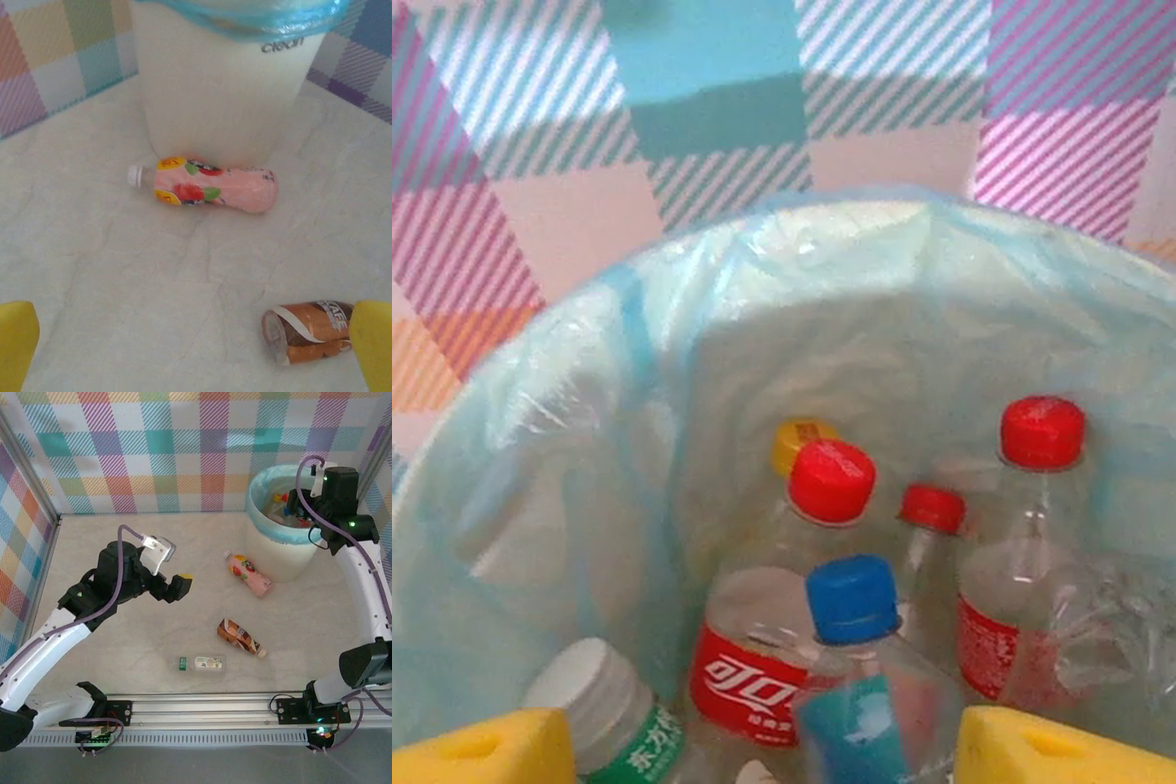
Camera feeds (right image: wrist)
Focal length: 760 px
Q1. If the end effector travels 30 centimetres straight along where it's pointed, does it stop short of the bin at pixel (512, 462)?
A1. no

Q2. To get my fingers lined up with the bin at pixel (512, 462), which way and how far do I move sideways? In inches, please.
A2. left 3.3 inches

